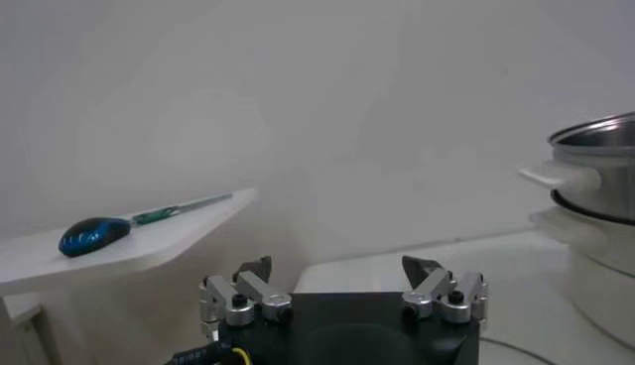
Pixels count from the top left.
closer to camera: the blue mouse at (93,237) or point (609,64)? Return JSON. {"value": "blue mouse at (93,237)"}
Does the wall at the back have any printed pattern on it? No, the wall is plain with no printed pattern.
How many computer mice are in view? Just one.
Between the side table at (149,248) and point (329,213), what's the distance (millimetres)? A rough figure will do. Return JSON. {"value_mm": 405}
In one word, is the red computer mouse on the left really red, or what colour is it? Blue
